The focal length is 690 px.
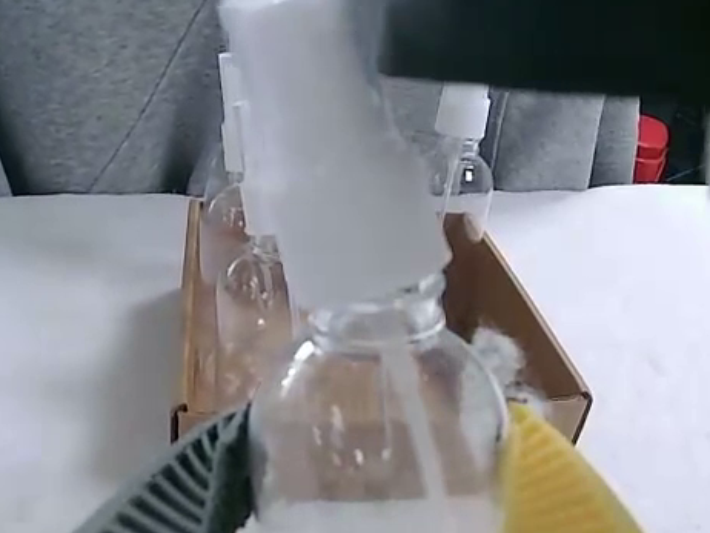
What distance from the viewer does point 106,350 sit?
36.8cm

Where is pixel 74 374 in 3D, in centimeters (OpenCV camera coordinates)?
(-14.3, 5.5, 35.0)

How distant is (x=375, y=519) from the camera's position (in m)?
0.11

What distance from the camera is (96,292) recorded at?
41.3 centimetres

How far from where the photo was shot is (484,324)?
0.38 m

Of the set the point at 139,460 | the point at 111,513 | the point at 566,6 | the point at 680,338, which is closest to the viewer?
the point at 566,6

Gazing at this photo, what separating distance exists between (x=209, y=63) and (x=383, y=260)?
0.41 metres

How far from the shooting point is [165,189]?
545mm

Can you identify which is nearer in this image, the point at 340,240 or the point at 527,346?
the point at 340,240

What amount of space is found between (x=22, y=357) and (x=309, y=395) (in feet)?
0.97

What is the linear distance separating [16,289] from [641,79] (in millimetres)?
413

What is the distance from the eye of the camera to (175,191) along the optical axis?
21.50 inches

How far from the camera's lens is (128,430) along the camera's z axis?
32.1 centimetres

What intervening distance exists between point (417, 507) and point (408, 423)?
1.4cm

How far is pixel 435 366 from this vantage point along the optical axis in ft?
0.37

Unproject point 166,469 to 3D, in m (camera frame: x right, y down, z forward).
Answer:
(-0.029, 0.031, 0.106)

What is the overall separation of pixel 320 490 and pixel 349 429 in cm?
1.2

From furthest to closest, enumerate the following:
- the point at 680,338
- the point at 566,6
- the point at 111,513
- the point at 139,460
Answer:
the point at 680,338
the point at 139,460
the point at 111,513
the point at 566,6

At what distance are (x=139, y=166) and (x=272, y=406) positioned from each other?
44.4 centimetres

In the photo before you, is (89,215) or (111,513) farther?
(89,215)

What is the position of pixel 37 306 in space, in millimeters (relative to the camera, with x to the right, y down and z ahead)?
(-183, 23, 396)

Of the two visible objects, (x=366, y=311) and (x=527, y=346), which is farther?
(x=527, y=346)

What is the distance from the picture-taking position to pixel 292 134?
96 millimetres
